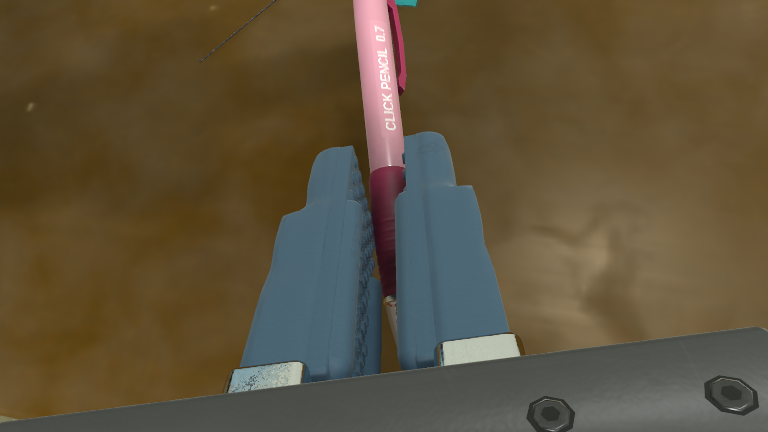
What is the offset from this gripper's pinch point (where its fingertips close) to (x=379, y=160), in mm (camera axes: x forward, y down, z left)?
(4, -7, 2)

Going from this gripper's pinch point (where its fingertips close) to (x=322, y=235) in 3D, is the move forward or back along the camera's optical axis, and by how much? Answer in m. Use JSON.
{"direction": "back", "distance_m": 0.041}

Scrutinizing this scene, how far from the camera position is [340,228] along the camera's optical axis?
11.5 centimetres

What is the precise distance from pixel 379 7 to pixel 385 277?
0.085 meters

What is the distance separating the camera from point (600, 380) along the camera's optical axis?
61mm

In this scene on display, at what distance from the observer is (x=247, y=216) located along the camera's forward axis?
10.21 inches

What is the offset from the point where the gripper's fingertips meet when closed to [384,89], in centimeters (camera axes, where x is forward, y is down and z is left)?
(1.1, -2.8, 0.1)

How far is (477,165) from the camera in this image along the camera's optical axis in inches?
9.86

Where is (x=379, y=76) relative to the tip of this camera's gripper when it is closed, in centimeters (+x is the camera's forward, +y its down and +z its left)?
(1.2, -3.2, 0.2)

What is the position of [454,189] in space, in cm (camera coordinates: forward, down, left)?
(11.7, -0.5, -1.4)

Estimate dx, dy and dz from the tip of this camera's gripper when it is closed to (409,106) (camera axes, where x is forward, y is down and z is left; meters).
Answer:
(0.111, -0.043, -0.011)

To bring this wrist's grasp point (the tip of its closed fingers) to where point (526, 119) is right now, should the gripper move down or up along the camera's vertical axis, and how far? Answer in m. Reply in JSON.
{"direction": "up", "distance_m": 0.035}

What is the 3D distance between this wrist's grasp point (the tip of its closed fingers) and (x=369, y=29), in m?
0.052

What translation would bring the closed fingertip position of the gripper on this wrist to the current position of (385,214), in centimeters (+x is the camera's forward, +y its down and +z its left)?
(-0.3, 0.8, 0.1)

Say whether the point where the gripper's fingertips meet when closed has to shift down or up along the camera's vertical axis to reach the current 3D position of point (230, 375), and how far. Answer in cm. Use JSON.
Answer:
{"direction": "down", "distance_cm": 3.2}

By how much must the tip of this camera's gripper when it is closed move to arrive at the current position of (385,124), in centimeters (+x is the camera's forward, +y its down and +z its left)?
(0.7, -1.8, 0.1)

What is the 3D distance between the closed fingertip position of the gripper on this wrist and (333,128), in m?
0.121

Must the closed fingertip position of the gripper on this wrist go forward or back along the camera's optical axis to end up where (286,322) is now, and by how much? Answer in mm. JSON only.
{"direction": "back", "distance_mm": 60}
